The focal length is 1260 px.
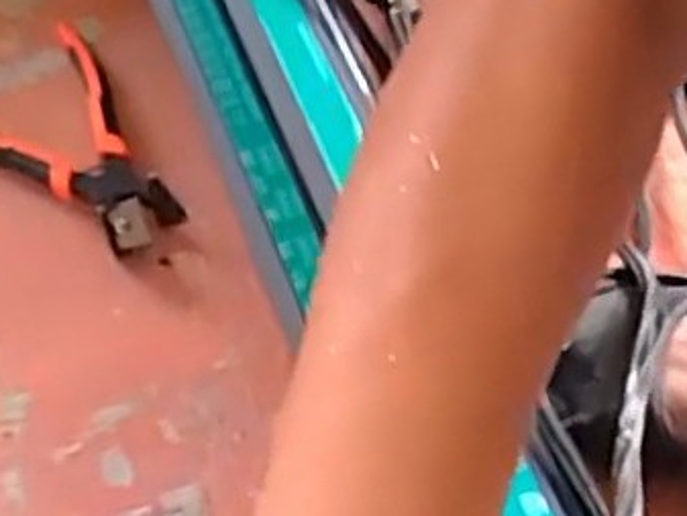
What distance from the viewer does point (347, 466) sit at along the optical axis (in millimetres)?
283

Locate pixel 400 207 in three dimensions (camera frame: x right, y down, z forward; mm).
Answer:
(14, -12, 303)

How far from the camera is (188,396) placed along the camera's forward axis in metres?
0.637

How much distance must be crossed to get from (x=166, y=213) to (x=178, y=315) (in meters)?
0.055

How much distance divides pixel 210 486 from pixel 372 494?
34.4 centimetres

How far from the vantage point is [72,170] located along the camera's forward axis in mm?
685

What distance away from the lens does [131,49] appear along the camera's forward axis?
29.50 inches

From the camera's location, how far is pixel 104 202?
2.175 ft

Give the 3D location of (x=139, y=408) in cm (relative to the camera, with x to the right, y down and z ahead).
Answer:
(-10.1, 7.4, 63.3)

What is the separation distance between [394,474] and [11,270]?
435 millimetres

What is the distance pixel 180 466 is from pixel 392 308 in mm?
349

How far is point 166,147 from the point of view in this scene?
0.713m

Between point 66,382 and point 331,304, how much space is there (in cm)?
36.4

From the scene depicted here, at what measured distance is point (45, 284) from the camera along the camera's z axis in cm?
66.7

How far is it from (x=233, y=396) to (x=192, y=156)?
15.0 centimetres

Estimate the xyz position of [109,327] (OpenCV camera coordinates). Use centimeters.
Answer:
(-12.2, 3.6, 65.8)

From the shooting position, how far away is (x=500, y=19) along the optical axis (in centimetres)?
30.9

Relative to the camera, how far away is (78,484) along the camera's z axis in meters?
0.609
